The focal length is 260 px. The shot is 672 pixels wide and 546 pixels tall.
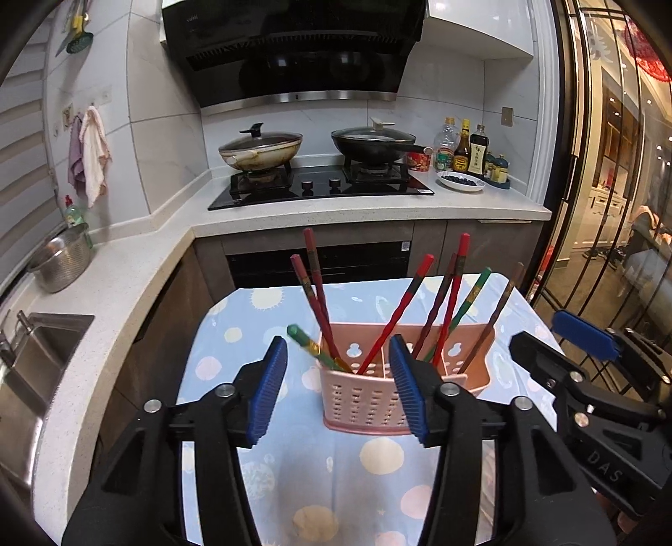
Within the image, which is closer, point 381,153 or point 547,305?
point 381,153

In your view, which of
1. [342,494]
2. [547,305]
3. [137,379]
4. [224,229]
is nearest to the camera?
[342,494]

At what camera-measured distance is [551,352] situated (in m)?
0.093

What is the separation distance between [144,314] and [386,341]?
1.561 ft

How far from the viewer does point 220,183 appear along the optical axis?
1032 mm

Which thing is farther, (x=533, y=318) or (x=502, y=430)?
(x=533, y=318)

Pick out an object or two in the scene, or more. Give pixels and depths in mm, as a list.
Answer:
- dotted tablecloth (261, 311): 461 mm
- pink utensil basket (366, 403): 235 mm

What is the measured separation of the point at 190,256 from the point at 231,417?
0.748m

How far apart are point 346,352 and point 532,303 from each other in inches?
45.70

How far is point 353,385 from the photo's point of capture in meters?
0.216

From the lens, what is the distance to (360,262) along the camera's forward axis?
2.733ft

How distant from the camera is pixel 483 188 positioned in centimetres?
92.7

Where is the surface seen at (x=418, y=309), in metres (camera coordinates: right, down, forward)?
(0.151, 0.069, 0.461)

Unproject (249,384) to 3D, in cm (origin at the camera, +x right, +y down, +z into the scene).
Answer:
(-3.1, 4.0, 8.3)

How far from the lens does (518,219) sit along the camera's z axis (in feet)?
2.532

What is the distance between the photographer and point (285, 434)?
0.281 metres

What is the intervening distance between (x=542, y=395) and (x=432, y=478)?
233 millimetres

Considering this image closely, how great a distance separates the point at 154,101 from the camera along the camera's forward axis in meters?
0.549
